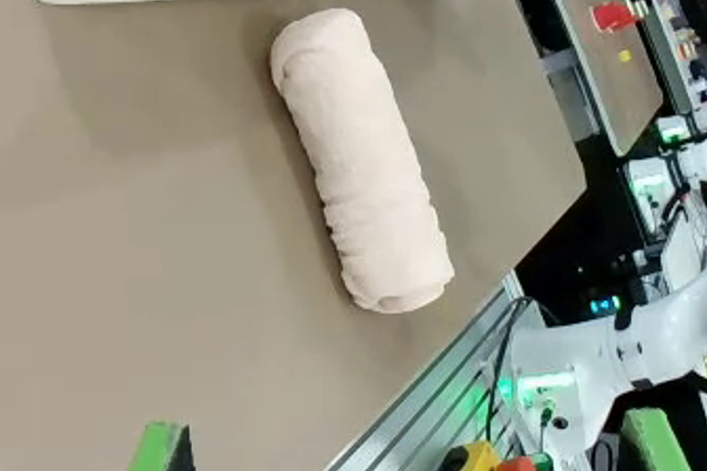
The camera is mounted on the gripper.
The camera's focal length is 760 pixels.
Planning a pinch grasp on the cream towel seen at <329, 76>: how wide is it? Roughly 7.0 cm
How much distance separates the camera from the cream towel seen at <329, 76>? Roughly 50.6 cm
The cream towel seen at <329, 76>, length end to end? Roughly 21.3 cm
